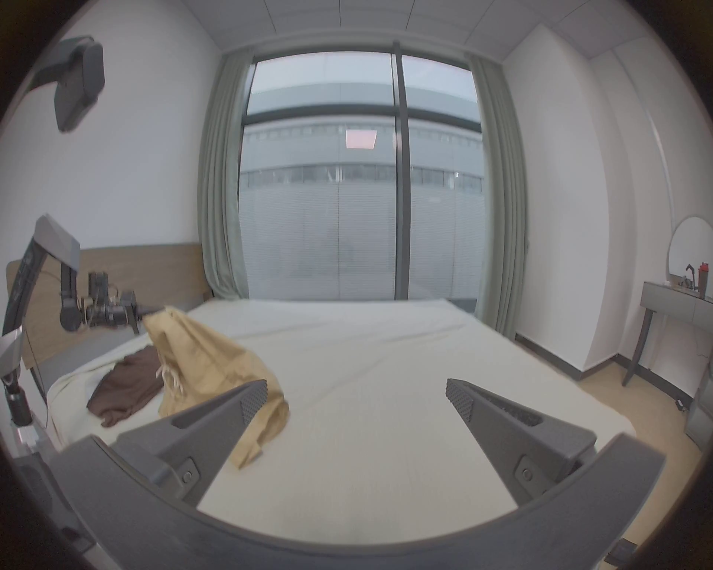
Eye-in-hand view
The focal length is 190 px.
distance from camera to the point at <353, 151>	1.4 m
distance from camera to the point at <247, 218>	1.5 m
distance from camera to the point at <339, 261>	1.6 m
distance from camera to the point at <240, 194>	1.4 m
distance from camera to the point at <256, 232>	1.5 m
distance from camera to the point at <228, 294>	1.4 m
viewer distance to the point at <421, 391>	0.5 m
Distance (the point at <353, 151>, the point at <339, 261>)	0.9 m
